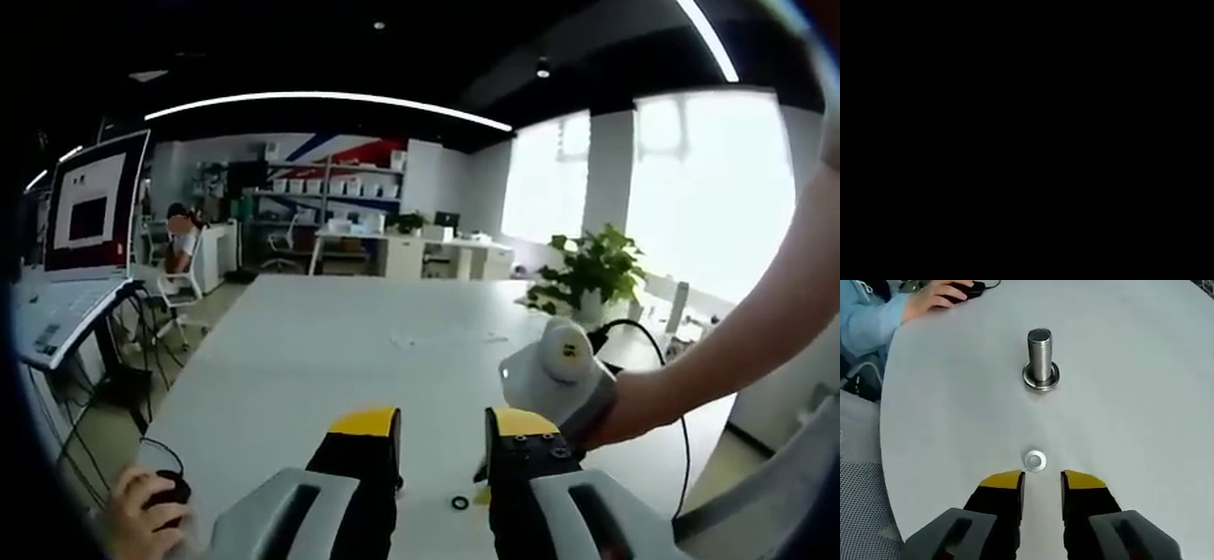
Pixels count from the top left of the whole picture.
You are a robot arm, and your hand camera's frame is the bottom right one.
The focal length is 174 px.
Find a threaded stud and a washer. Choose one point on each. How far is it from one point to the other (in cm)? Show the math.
Threaded stud: pixel (1040, 358), depth ≈ 13.9 cm
Washer: pixel (1034, 461), depth ≈ 14.6 cm
Gap in the image plane ≈ 8.8 cm
Depth gap = 14.6 − 13.9 = 0.7 cm
Straight-line distance = √(gap in the image plane² + depth gap²) = √(8.8² + 0.7²) = 8.8 cm
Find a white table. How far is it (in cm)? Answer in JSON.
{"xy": [1158, 412], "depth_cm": 16.2}
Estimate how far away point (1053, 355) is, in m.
0.20
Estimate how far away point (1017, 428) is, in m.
0.16
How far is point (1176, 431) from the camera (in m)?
0.15
